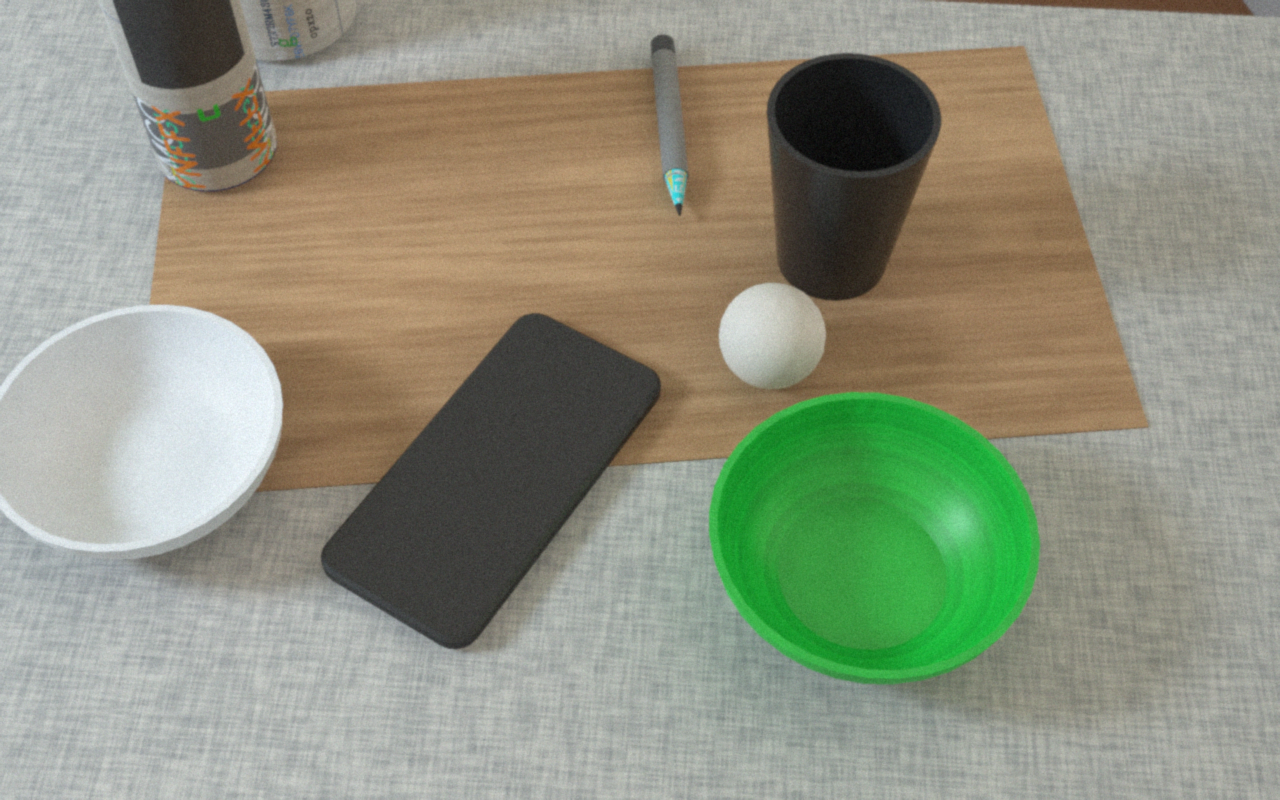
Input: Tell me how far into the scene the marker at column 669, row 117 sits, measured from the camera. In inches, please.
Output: roughly 27.4 in
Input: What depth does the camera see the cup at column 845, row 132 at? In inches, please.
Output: roughly 25.1 in
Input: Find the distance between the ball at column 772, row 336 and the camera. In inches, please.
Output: roughly 23.4 in
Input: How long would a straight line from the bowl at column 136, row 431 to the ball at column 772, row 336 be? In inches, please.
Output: roughly 9.8 in
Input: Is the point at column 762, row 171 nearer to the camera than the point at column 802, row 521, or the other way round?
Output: the point at column 802, row 521
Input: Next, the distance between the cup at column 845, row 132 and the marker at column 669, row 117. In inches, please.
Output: roughly 3.7 in
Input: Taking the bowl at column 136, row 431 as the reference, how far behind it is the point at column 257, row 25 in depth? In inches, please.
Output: roughly 3.9 in
